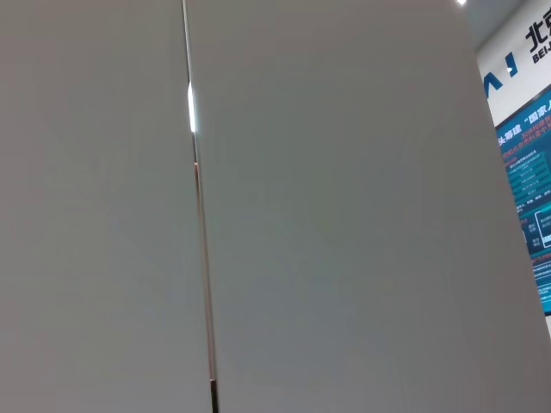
depth from camera for the surface at (25, 151)
Answer in a sentence.
Answer: The range from the camera to the surface at (25, 151) is 45.0 cm.
camera to the surface at (220, 55) distance pls
Answer in a sentence.
Answer: The camera depth at the surface at (220, 55) is 54.5 cm.
Between the surface at (198, 108) and the surface at (494, 271), which is nearer the lens? Answer in a sentence.
Answer: Of the surface at (494, 271) and the surface at (198, 108), the lower depth value goes to the surface at (198, 108).
Estimate how far from the lens the surface at (386, 290) is. Answer in a sentence.
Answer: In this image, the depth of the surface at (386, 290) is roughly 54.5 cm.
How far apart are the surface at (494, 271) and the surface at (424, 232) in real space, point to point? Answer in a sentence.
Answer: Measured in 3D, the distance from the surface at (494, 271) to the surface at (424, 232) is 10.4 cm.
Estimate the camera's range to the surface at (387, 234). Answer in a sentence.
Answer: The surface at (387, 234) lies at roughly 56.3 cm from the camera.
The surface at (424, 232): more than 100 cm from the lens or not?
Answer: no
